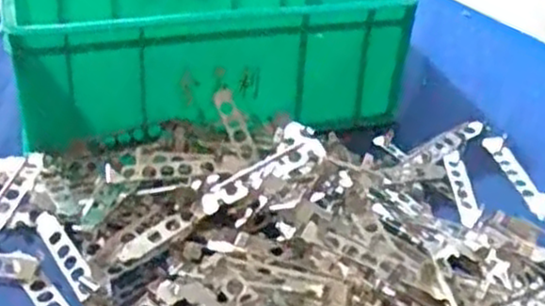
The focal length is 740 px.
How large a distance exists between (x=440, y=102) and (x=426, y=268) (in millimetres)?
353

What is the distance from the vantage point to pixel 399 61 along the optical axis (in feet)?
2.538

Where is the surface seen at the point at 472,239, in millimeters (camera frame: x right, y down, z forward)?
(164, 71, 621)

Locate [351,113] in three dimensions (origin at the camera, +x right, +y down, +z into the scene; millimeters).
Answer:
(84, -42, 787)

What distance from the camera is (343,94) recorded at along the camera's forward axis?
0.775 meters

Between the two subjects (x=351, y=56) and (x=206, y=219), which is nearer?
(x=206, y=219)

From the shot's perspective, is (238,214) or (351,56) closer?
(238,214)

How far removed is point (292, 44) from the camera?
2.387 feet

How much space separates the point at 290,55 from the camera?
733 mm

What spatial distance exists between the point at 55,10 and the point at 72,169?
310mm

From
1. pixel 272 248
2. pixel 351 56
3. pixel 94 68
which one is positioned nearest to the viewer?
pixel 272 248

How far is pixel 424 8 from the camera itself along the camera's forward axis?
1.092m

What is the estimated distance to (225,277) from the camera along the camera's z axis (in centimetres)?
53.9

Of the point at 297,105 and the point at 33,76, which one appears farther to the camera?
the point at 297,105

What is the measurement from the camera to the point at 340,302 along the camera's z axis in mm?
531

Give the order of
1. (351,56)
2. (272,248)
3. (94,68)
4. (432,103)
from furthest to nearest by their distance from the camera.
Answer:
1. (432,103)
2. (351,56)
3. (94,68)
4. (272,248)

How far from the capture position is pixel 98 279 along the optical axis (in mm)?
569

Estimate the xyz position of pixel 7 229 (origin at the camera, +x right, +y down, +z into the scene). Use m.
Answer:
(-0.231, 0.067, 0.635)

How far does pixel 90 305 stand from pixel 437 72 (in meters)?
0.534

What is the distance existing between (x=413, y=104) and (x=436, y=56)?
0.122m

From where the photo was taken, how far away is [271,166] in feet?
2.053

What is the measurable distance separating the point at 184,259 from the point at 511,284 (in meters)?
0.251

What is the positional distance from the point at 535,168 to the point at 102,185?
1.416 feet
